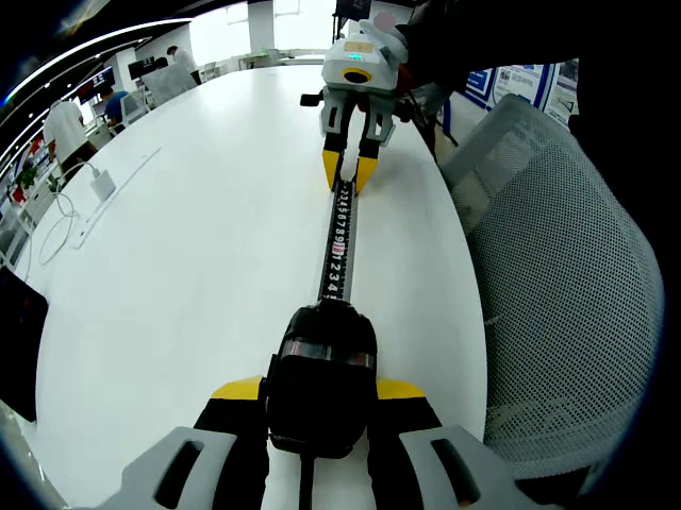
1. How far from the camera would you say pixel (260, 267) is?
20 cm or so.
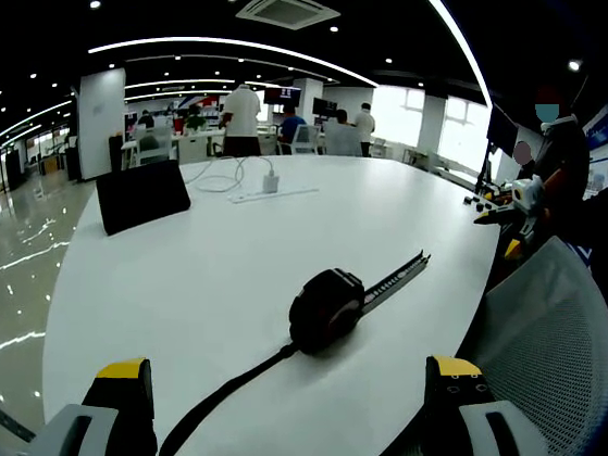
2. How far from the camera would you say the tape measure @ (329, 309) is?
21 cm or so.
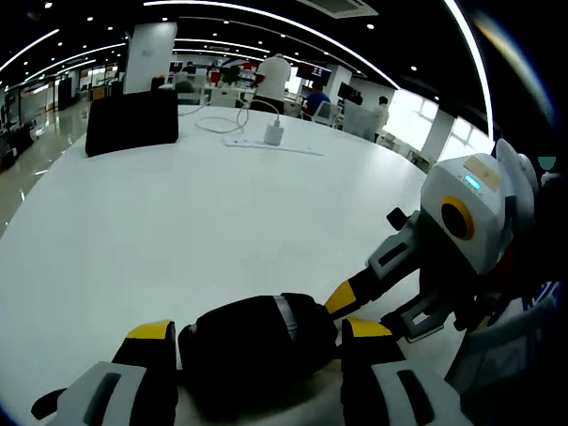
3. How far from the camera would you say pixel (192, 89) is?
227 cm or so.
